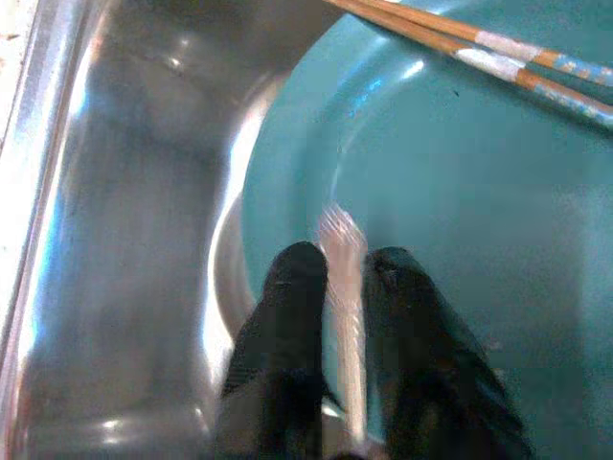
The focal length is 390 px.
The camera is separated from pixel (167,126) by 0.304 m.
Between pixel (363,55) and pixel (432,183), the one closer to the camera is pixel (432,183).
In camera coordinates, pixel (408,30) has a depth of 0.190 m.
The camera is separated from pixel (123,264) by 0.293 m.
